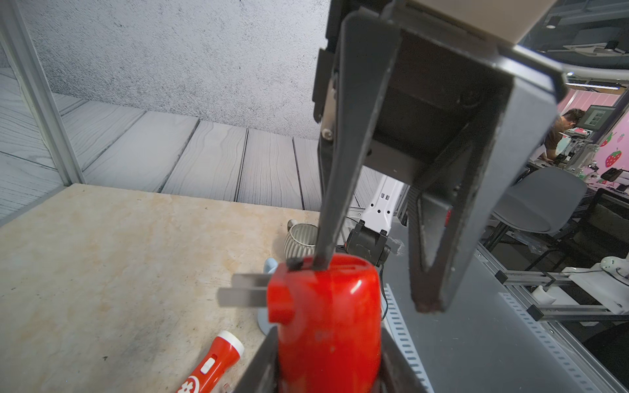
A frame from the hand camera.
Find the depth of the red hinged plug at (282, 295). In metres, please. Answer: approximately 0.068 metres
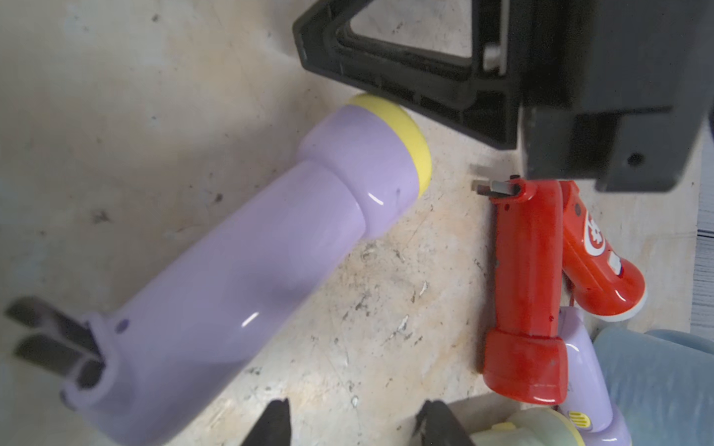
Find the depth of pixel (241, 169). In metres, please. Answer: approximately 0.121 metres
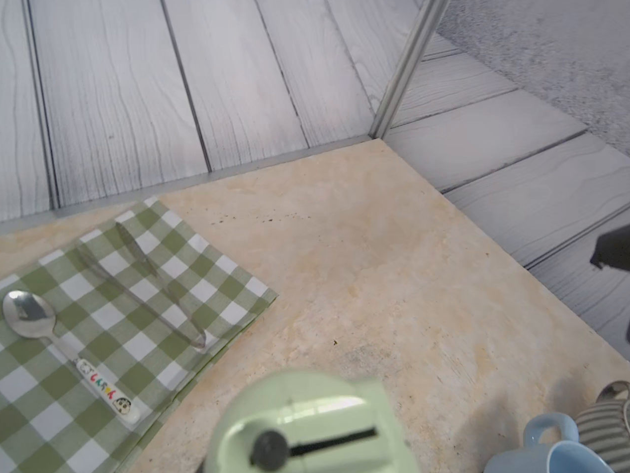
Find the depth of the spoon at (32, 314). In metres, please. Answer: approximately 0.301 metres
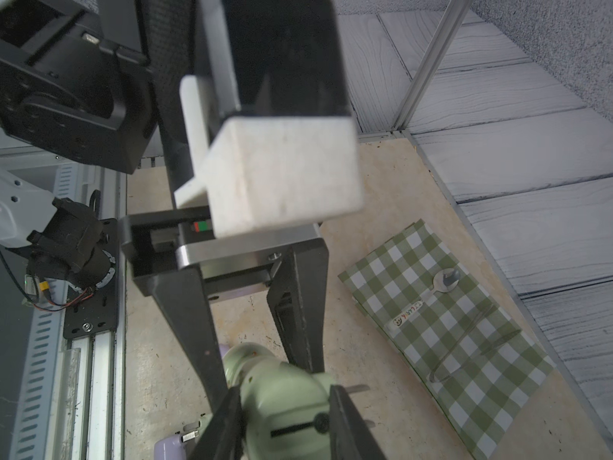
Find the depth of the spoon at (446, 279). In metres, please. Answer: approximately 0.484 metres
